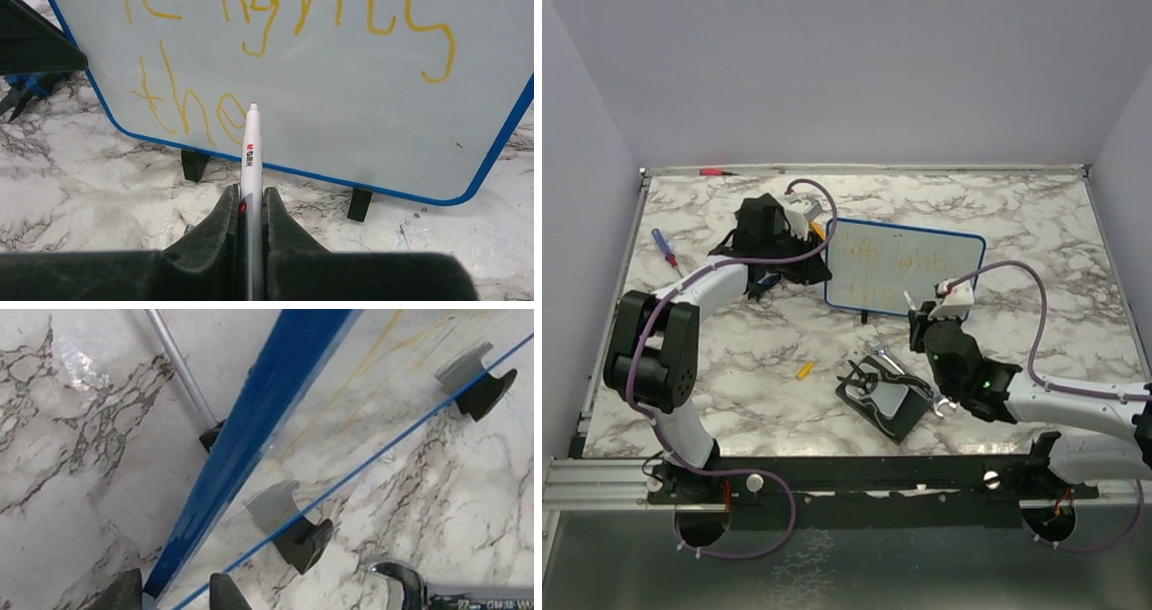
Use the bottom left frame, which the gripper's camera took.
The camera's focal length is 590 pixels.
### Tell the distance of the fingers tips to the silver wrench @ x=492, y=598. Measure in centimeters. Tell me briefly.
Looks like 23.5 centimeters.

